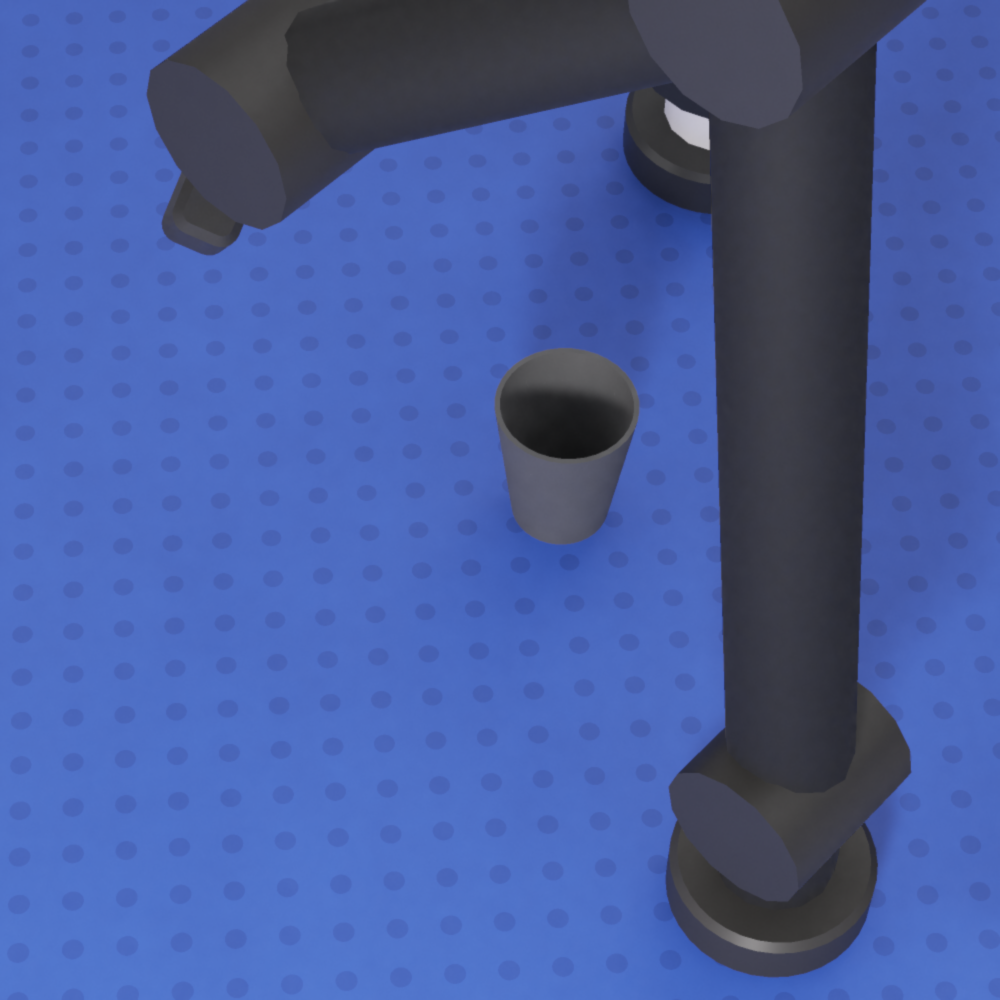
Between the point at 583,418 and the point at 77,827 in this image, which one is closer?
the point at 77,827

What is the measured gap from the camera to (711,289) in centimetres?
175.7

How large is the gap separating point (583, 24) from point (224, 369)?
2.213 feet

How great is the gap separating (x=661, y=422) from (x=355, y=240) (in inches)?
8.96

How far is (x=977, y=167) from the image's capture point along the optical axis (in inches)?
71.68

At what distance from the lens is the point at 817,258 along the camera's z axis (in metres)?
1.12

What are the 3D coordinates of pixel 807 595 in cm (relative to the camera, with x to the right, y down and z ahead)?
(13.5, 4.2, 127.3)

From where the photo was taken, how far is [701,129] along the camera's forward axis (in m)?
1.76

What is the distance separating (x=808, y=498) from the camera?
1223mm

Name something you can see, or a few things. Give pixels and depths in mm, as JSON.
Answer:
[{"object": "cup", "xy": [564, 424], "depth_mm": 1648}]

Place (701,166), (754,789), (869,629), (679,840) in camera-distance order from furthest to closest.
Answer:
(701,166)
(869,629)
(679,840)
(754,789)

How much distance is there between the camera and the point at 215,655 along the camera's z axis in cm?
159.7

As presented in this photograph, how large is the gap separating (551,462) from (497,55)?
1.586 ft

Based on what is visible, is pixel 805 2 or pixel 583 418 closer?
pixel 805 2

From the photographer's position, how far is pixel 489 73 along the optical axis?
1112mm

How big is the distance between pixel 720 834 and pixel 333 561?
0.32 meters

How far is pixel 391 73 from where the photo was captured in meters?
1.14

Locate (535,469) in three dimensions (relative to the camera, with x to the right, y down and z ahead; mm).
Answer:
(19, -17, 1576)
